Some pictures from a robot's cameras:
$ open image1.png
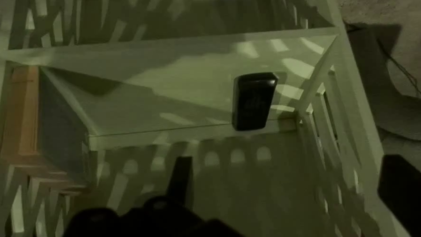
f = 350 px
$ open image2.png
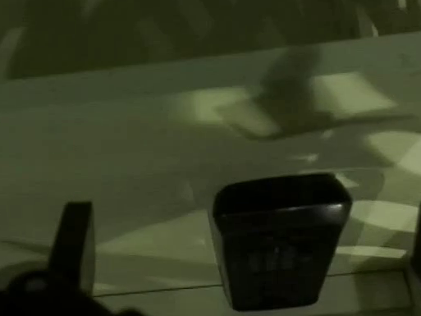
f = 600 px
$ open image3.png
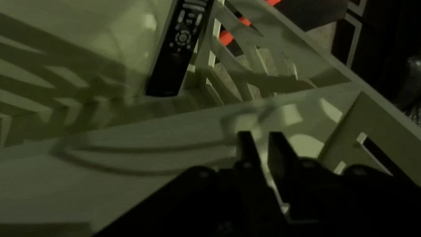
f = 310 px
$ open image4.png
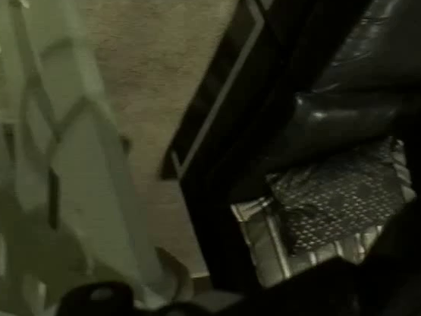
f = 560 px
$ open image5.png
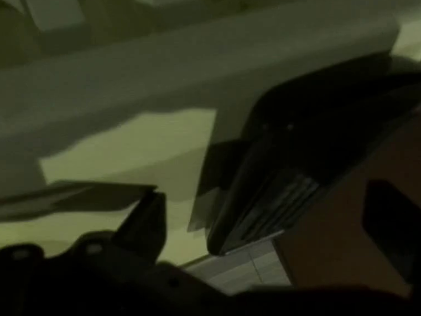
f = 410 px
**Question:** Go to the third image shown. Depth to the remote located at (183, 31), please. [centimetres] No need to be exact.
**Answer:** 48 cm.

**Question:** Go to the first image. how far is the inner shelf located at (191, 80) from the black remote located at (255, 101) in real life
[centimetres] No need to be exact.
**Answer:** 10 cm.

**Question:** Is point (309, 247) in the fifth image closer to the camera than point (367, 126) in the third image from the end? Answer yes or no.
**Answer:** No.

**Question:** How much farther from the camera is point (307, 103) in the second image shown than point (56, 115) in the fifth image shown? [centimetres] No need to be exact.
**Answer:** 10 cm.

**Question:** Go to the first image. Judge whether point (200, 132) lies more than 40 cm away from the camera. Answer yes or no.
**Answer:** Yes.

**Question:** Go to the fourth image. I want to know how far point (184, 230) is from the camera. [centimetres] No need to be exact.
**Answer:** 248 cm.

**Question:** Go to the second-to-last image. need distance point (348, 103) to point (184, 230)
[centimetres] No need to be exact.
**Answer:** 125 cm.

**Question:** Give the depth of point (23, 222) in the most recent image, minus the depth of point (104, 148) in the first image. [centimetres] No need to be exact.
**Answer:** -45 cm.

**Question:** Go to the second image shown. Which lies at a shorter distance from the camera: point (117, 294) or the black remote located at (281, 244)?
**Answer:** The black remote located at (281, 244).

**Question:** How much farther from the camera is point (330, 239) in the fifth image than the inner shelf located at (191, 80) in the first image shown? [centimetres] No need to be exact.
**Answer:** 170 cm.

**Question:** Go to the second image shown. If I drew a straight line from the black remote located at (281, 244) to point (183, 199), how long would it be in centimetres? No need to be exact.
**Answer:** 5 cm.

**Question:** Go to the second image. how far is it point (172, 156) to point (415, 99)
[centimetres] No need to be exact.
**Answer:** 8 cm.

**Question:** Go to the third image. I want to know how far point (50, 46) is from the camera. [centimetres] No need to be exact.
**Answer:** 44 cm.

